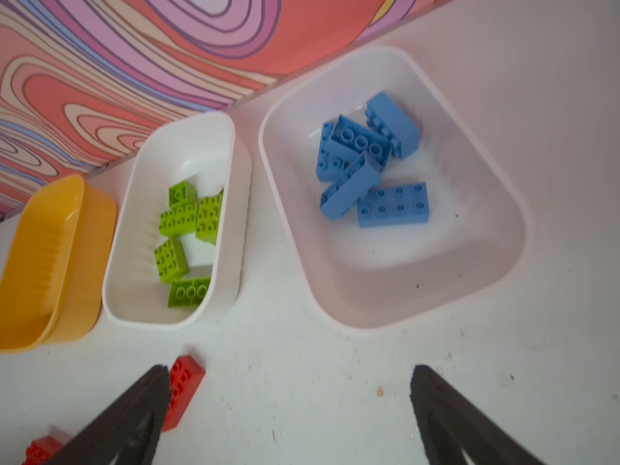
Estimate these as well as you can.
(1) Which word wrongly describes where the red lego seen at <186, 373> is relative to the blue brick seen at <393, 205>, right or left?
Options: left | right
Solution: right
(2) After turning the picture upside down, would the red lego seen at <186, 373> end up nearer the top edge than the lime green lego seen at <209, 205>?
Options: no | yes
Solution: yes
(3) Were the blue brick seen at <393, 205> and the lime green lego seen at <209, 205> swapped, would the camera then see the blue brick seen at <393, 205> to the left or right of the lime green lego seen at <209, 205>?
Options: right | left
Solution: left
